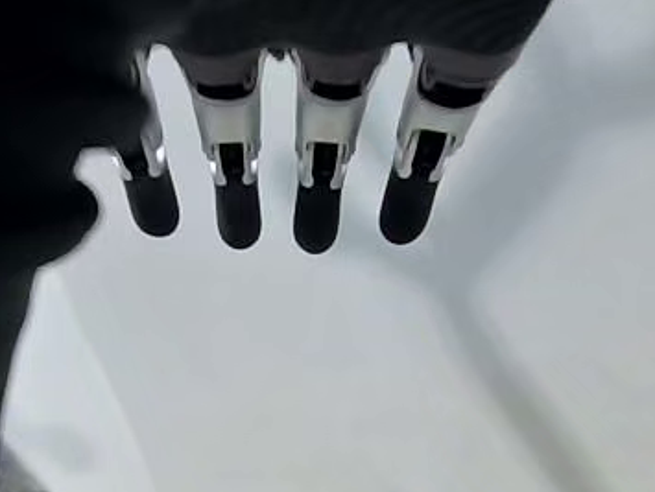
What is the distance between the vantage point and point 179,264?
0.43 m

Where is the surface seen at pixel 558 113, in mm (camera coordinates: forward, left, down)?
(292, -104, -59)

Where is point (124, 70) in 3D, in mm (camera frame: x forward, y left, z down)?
(62, 21, -18)

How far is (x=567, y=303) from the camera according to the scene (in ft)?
1.02

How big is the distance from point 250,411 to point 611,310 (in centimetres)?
26.1

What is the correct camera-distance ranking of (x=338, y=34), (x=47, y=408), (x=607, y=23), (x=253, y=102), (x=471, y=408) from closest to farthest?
(x=338, y=34) → (x=253, y=102) → (x=607, y=23) → (x=471, y=408) → (x=47, y=408)

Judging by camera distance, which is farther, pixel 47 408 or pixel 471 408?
pixel 47 408

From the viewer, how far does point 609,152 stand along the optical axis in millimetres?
285

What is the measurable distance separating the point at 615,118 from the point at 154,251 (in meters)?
0.31

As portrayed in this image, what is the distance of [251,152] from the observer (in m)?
0.18

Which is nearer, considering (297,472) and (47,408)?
(297,472)

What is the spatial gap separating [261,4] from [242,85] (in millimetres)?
73

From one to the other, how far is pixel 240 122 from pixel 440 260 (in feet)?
0.65

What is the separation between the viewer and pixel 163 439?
0.50m

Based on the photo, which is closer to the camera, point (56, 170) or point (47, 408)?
point (56, 170)

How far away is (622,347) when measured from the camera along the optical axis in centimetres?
30.2

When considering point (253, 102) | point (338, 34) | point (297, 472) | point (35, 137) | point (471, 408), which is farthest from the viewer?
point (297, 472)

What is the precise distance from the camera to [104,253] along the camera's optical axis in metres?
0.47

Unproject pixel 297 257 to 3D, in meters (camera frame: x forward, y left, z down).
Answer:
(0.383, 0.019, 0.008)

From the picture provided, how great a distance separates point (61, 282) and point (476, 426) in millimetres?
369

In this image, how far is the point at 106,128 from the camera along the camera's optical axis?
65mm

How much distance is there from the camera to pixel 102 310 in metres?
0.49

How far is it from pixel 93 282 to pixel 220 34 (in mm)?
446
